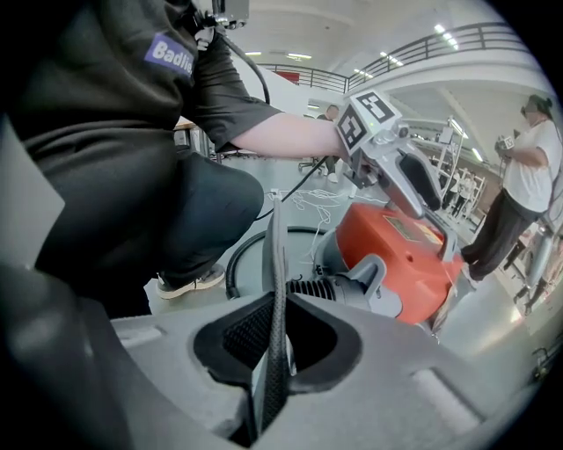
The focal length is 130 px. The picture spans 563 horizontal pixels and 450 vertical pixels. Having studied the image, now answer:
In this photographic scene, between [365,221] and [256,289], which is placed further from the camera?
[256,289]

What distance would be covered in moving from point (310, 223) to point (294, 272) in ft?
1.300

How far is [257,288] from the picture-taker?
1.637 ft

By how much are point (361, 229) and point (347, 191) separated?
5.335 ft

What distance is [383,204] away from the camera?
4.425ft

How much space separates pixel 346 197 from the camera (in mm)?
1360

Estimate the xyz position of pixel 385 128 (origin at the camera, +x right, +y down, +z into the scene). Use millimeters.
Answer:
(148, -139, 135)

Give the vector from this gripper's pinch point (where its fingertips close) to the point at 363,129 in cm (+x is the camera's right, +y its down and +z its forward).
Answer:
(12.5, -19.2, 4.3)

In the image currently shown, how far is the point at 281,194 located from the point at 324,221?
532 mm

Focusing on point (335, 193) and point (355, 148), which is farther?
point (335, 193)

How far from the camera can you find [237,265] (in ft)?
1.880

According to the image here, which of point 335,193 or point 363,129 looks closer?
point 363,129

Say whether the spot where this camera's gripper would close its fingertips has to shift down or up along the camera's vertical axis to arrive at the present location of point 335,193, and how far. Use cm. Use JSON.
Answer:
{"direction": "up", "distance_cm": 41.1}

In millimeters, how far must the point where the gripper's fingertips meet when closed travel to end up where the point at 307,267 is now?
529

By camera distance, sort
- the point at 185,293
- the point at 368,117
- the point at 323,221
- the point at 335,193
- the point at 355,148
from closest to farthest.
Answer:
the point at 368,117 < the point at 355,148 < the point at 185,293 < the point at 323,221 < the point at 335,193

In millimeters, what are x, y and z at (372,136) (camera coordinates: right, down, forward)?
(127, -125, 144)

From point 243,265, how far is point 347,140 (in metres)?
0.584

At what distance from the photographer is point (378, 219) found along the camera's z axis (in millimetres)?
161

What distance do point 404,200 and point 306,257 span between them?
540mm

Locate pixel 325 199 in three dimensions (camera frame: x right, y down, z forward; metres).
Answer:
(0.415, -0.249, 1.230)

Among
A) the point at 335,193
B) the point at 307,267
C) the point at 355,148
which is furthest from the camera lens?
the point at 335,193

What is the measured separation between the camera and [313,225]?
2.832 ft

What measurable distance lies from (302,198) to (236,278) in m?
0.921

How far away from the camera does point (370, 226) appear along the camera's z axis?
0.466 ft

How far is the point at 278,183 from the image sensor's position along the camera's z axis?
1.549 m

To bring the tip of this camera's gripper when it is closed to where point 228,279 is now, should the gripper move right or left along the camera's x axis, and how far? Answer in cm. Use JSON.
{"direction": "left", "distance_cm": 20.9}

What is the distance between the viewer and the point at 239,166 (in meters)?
2.325
